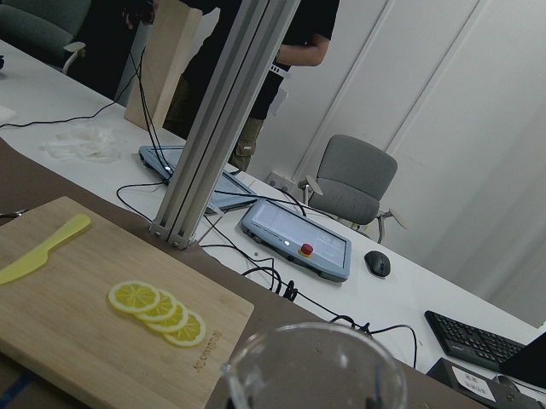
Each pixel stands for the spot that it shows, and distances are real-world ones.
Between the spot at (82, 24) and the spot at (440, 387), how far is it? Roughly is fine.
Roughly 250cm.
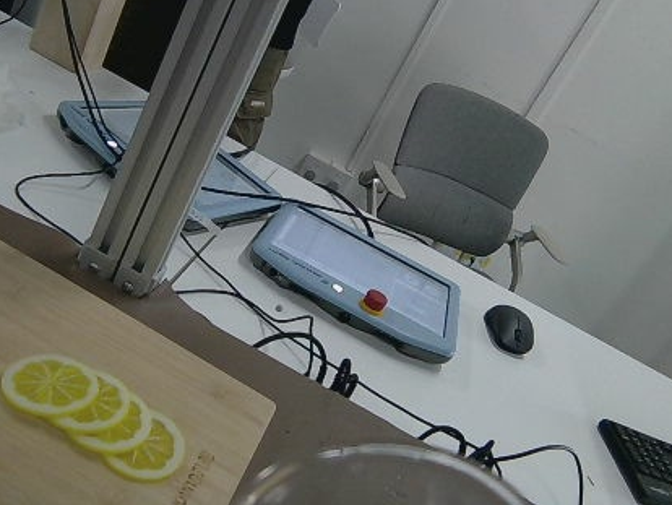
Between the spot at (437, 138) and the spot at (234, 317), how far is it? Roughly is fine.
Roughly 132cm.
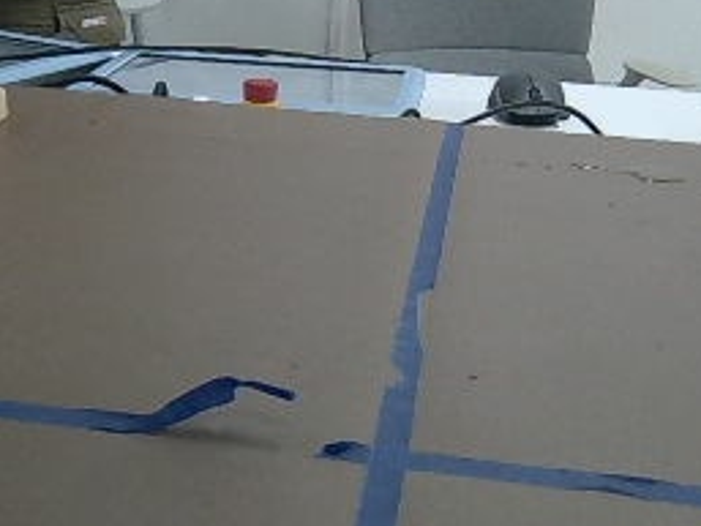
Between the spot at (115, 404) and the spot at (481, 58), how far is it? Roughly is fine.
Roughly 190cm.
